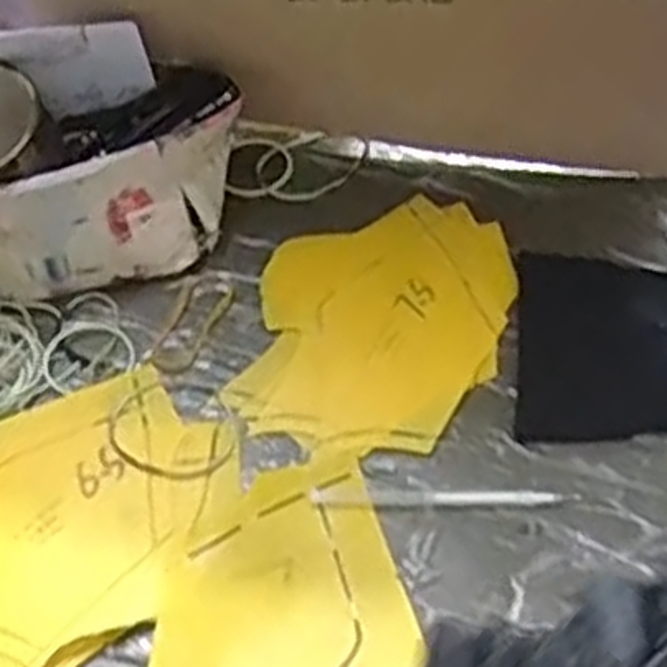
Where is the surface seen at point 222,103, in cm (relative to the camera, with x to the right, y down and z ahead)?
(-5.3, -11.0, 51.6)

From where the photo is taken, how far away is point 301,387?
492 mm

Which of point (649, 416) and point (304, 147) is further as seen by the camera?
point (304, 147)

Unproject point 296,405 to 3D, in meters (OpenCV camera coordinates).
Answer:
(-0.017, 0.032, 0.488)

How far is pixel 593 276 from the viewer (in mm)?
517

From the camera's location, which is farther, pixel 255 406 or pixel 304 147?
pixel 304 147

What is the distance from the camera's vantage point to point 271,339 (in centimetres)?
50.9

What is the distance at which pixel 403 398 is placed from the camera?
1.588 ft

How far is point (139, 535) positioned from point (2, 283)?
14.8cm

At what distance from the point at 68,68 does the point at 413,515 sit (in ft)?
0.856

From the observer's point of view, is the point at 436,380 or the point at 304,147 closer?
the point at 436,380

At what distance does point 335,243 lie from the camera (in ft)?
1.764

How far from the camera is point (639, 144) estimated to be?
53.3 cm

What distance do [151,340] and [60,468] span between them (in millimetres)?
76

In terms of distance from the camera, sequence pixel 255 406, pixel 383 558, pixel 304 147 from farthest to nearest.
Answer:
pixel 304 147 → pixel 255 406 → pixel 383 558

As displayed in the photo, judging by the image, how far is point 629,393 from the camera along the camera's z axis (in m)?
0.484

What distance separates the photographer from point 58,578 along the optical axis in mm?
439

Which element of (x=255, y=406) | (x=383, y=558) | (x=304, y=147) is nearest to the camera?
(x=383, y=558)

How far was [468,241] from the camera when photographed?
53.2 cm

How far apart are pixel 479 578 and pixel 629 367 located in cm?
12.3

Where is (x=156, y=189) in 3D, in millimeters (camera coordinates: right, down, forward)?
(-83, -67, 507)

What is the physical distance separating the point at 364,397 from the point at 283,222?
0.112 meters

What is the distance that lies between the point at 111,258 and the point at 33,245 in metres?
0.036
